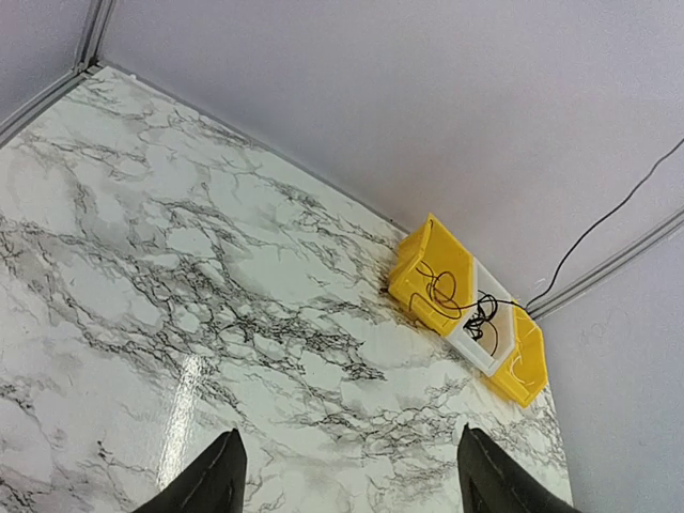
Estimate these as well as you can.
What's the range from the camera to point (x=361, y=354)? (Unit: millimetres)
447
the depth at point (x=134, y=286)? (Unit: millimetres)
306
Depth to point (x=247, y=398), please. (Unit: millimetres)
322
In the actual world, point (x=524, y=119) is how far from point (x=247, y=398)? (Unit: millimetres)
586
In this picture, how far from the camera is point (x=406, y=50)? (Unit: millimetres)
465
